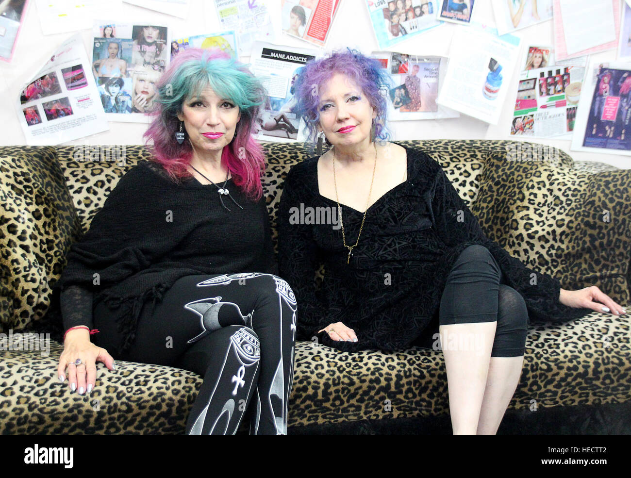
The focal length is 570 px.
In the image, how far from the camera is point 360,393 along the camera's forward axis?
4.83 feet

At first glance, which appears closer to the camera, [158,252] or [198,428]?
[198,428]

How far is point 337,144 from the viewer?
1728 millimetres

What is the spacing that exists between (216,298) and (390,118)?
3.85 ft

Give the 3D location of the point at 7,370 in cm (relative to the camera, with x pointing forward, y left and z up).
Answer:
(130, 71, -30)

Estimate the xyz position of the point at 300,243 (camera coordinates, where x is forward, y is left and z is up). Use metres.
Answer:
(1.74, 0.05, -0.01)

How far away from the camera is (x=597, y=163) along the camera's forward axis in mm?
2090

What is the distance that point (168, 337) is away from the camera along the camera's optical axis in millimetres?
1368

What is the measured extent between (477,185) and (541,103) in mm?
509

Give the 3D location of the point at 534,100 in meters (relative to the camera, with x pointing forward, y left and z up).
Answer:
(2.24, -0.86, 0.55)

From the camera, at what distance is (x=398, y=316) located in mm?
1609

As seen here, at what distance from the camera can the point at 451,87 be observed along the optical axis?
219cm

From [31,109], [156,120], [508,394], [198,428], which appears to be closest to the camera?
[198,428]

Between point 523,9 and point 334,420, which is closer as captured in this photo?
point 334,420

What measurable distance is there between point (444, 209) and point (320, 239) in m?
0.39

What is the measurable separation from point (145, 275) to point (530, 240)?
123 cm

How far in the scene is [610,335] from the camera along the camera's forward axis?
61.3 inches

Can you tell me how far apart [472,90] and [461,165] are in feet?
1.21

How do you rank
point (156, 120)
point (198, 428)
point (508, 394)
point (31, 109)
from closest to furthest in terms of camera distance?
point (198, 428) < point (508, 394) < point (156, 120) < point (31, 109)

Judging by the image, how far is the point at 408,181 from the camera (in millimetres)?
1747

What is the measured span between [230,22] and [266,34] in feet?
0.45

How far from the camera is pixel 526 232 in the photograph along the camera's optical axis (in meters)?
1.89

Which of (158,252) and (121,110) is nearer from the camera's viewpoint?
(158,252)
